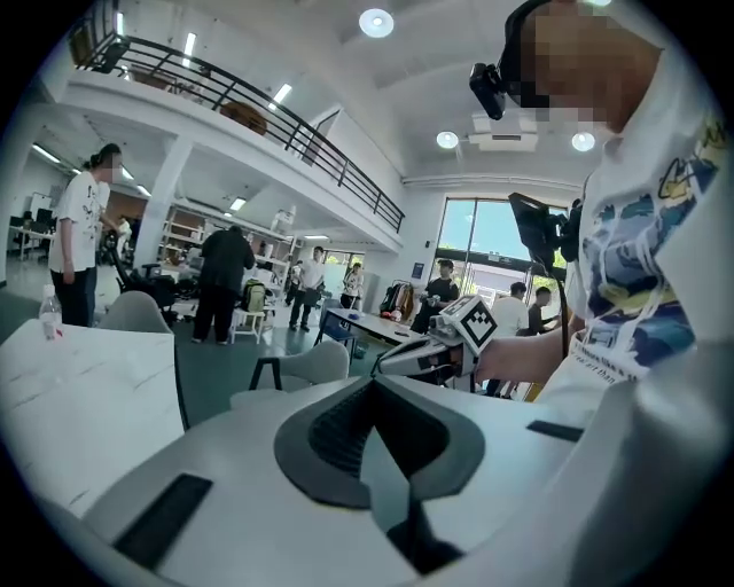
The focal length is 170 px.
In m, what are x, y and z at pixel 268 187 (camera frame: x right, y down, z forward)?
(-1.928, -2.032, 2.772)

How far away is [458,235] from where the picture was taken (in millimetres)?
4636

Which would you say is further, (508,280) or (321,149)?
(508,280)

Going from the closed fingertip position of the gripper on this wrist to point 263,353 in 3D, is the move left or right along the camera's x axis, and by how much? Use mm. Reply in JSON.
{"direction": "left", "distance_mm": 1346}

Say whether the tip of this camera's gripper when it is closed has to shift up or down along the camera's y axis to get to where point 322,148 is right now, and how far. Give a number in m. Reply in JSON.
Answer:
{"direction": "up", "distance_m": 2.881}

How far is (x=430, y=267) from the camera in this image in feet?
15.812

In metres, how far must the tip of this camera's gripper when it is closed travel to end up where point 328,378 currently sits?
0.903

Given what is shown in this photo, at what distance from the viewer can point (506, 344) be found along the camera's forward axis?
0.786 ft

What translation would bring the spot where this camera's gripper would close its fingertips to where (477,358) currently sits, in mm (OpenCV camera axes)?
(149, 42, 109)

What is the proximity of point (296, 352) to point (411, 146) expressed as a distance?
5806 millimetres

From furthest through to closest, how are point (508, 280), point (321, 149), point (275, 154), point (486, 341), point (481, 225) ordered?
point (481, 225)
point (508, 280)
point (321, 149)
point (275, 154)
point (486, 341)

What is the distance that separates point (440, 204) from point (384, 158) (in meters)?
2.161

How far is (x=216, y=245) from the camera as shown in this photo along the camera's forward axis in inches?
60.65

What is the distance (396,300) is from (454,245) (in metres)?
2.369

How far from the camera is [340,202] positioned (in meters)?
3.208

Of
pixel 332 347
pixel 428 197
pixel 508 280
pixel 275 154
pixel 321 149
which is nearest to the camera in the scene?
pixel 332 347

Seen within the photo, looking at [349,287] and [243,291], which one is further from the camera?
[349,287]

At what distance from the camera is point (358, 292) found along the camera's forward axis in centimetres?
382.3

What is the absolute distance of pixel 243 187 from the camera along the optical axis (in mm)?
3055

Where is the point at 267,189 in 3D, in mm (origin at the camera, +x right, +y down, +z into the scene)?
(-2000, -2037, 2849)

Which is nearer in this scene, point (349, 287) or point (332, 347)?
point (332, 347)

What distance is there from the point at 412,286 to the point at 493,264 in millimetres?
2300

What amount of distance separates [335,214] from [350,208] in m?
0.404

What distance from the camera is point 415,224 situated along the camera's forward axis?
5173mm

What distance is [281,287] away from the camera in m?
2.820

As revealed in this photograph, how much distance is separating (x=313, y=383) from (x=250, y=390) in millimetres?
366

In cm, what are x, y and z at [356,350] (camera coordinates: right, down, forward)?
(-20.8, 92.5, 269.0)
